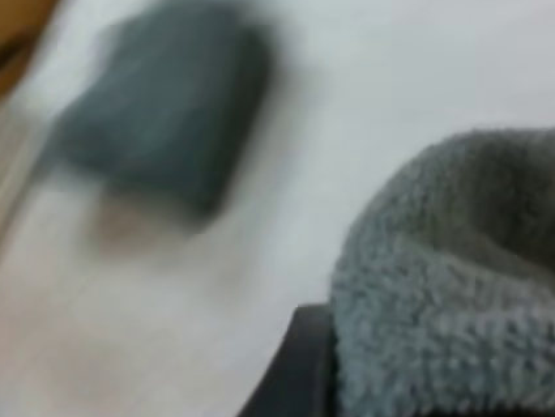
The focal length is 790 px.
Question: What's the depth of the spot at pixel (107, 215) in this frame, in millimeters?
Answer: 593 millimeters

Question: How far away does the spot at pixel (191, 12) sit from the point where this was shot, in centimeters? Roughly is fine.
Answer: 51 centimeters

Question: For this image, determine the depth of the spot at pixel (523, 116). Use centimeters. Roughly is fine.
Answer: 41 centimeters

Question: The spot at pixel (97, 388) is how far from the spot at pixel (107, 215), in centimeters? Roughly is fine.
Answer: 12 centimeters

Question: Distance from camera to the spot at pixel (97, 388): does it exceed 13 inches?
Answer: Yes

